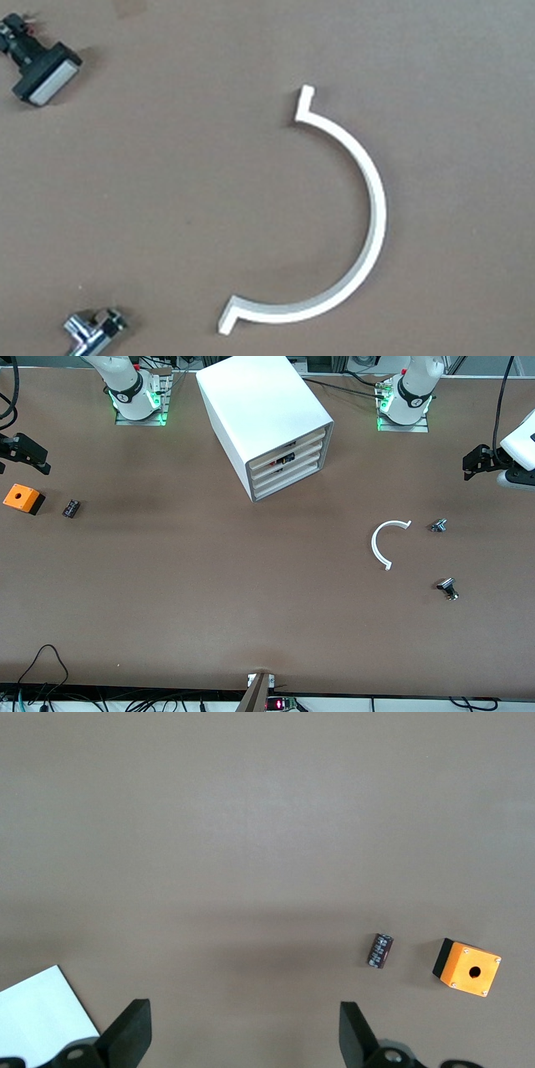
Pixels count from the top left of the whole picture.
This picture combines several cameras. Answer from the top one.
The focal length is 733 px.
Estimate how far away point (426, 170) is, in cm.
54.5
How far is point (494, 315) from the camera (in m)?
0.560
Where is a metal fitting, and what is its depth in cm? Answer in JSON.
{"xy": [93, 340], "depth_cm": 56.3}
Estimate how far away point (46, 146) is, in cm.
56.0
